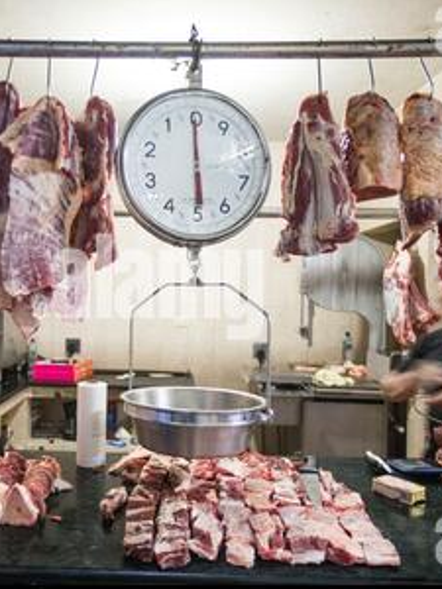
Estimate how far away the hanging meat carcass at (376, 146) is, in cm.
181.5
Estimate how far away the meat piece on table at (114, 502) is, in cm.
167.1
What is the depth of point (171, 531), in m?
1.47
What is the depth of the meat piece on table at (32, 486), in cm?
161.3
